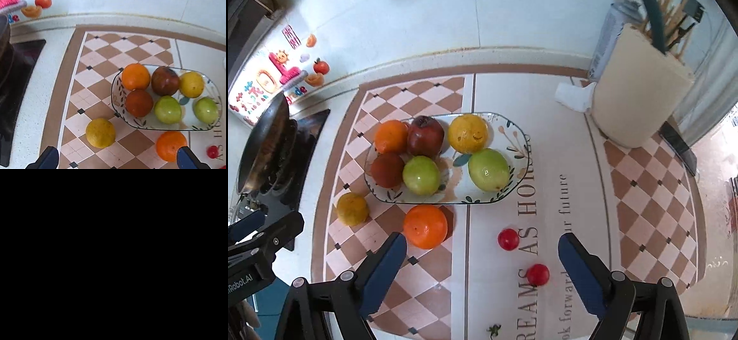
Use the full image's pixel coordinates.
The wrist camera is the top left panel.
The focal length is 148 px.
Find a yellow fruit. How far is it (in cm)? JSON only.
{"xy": [101, 132], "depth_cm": 25.8}
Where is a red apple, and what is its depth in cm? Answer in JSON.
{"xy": [165, 83], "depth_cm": 28.8}
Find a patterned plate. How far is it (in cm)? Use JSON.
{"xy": [216, 95], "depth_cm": 32.0}
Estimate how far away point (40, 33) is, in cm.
43.5
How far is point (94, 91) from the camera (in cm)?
34.7
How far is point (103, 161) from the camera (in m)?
0.287
